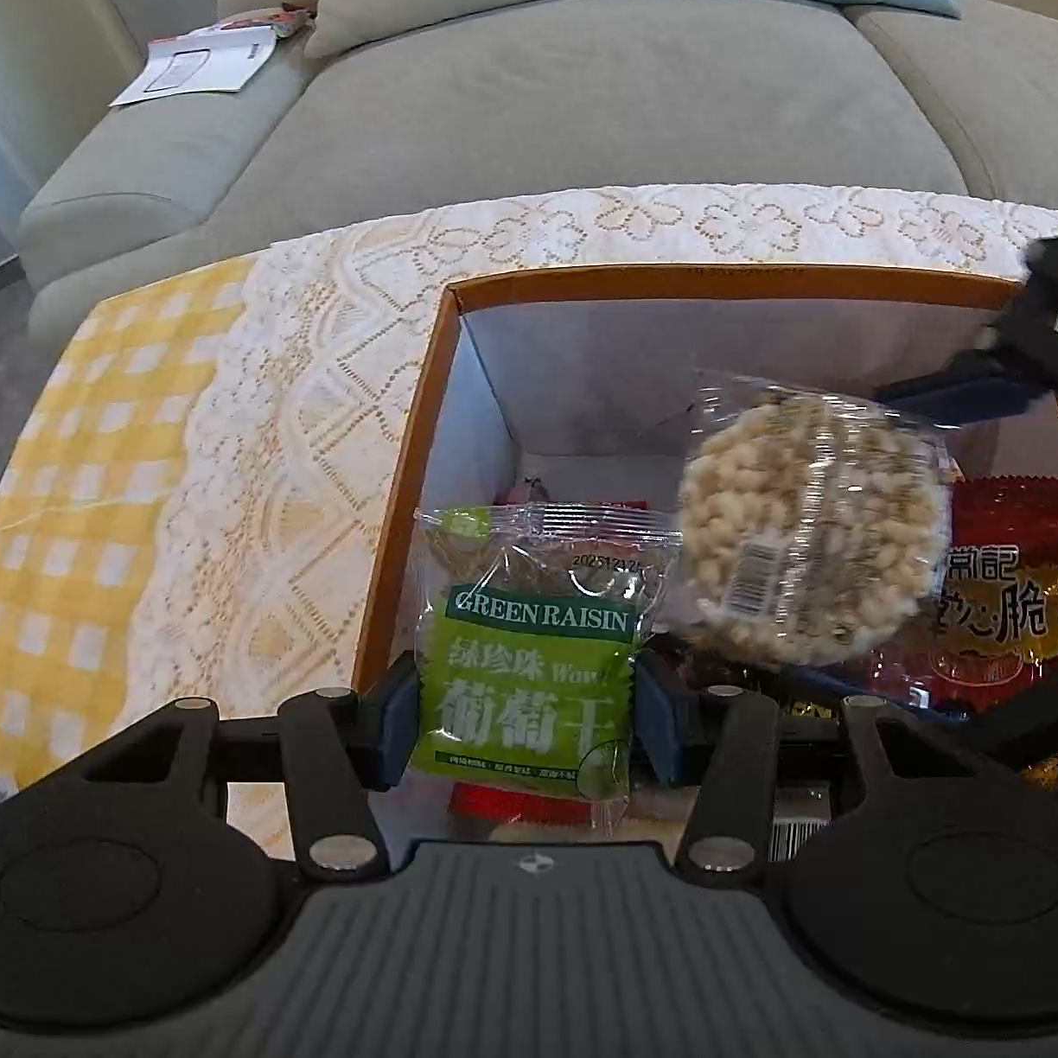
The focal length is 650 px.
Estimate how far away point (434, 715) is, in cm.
13.3
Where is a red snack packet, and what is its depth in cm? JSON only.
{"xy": [1022, 603], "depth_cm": 14.9}
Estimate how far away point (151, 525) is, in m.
0.348
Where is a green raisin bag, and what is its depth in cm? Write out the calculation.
Location: (542, 599)
Edge pixels: (418, 647), (633, 654)
Size in pixels = √((633 − 418)² + (654 − 647)²) = 215 px
Physical size ≈ 4.6 cm
Distance = focal length × physical size ÷ size in pixels = 650 × 4.6 ÷ 215 = 13.9 cm
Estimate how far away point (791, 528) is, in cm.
17.0
